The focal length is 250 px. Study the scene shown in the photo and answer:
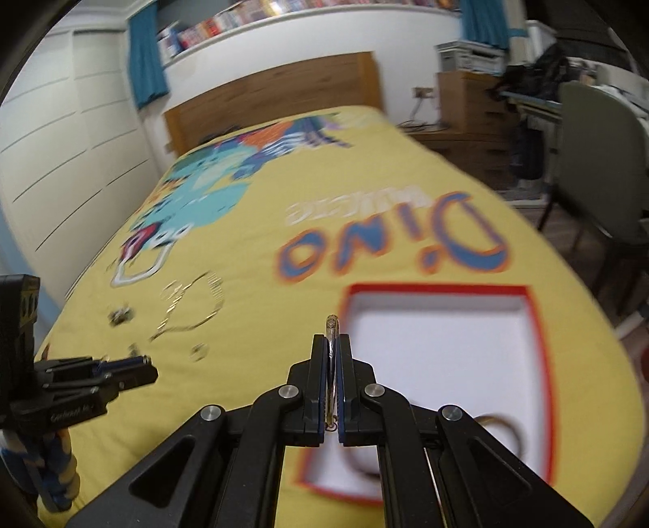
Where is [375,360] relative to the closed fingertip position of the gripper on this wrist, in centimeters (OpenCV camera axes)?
(4.4, 4.6, 10.9)

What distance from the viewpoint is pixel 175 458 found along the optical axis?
47 mm

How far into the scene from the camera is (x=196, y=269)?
0.41m

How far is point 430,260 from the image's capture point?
31.2 centimetres

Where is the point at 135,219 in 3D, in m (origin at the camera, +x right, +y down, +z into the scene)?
(-0.847, -0.250, 0.825)

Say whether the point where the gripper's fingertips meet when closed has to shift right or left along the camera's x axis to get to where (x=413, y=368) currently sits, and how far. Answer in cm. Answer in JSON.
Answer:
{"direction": "right", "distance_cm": 8.0}

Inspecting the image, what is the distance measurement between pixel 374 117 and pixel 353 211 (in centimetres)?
101.1

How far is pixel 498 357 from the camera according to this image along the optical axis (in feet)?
0.66

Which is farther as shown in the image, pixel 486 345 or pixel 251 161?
pixel 251 161

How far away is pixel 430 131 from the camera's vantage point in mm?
1281

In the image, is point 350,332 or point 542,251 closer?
point 350,332

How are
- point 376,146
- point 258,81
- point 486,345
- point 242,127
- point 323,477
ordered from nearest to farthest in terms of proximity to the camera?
point 323,477, point 486,345, point 376,146, point 258,81, point 242,127

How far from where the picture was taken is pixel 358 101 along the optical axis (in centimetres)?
138.0

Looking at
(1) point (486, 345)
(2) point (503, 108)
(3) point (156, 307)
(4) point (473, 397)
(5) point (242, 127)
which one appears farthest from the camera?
(5) point (242, 127)

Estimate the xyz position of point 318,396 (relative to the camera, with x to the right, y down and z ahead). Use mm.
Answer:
(-4, 41, 79)

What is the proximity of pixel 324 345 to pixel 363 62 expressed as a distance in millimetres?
1828

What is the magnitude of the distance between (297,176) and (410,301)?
54.7cm

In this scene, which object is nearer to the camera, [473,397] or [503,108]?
[473,397]

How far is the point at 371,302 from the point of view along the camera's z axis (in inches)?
10.82

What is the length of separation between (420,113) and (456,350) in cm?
187.1

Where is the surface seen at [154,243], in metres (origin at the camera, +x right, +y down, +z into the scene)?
(-0.467, -0.088, 0.543)

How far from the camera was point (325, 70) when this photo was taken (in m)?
1.24

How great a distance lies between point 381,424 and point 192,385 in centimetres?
26.6

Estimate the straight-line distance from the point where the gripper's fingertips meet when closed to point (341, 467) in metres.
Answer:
0.13

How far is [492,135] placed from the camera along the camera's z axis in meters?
1.18

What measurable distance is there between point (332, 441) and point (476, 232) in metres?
0.35

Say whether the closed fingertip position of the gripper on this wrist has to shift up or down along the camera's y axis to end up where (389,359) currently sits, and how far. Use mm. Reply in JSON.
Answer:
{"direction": "down", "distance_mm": 45}
